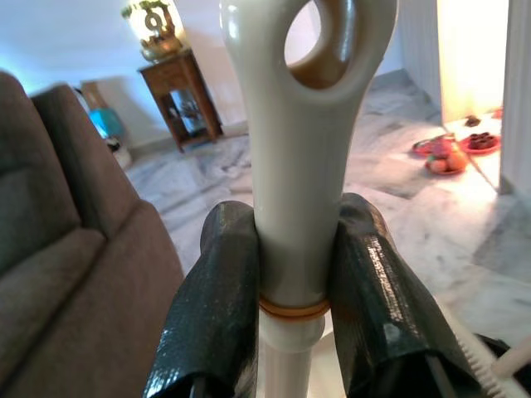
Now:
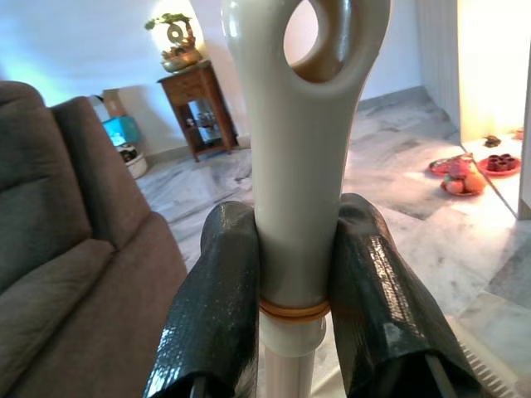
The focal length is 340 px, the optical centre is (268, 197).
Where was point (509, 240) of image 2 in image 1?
[490, 214]
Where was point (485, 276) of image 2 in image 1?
[470, 249]
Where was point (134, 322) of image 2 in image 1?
[129, 309]
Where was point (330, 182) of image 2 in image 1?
on the gripper
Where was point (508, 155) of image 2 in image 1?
[487, 133]
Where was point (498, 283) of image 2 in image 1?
[481, 255]
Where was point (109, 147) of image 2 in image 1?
[95, 136]
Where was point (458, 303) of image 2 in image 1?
[445, 277]
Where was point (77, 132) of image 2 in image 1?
[60, 120]
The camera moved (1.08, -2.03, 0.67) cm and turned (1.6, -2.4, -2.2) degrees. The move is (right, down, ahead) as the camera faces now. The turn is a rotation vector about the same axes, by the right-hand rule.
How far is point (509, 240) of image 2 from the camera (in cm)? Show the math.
In image 1: (490, 214)
Lens distortion: small
Without the rotation = (490, 214) rotated by (-1.6, 2.4, 2.2) degrees = (510, 233)
Disparity in y = 233 - 240 = -7 px, too small to triangulate
Depth by eye ≈ 110.2 cm
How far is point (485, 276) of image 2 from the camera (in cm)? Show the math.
In image 1: (470, 249)
Lens distortion: small
Without the rotation = (470, 249) rotated by (-1.6, 2.4, 2.2) degrees = (488, 269)
Disparity in y = 269 - 276 = -7 px, too small to triangulate
Depth by eye ≈ 101.9 cm
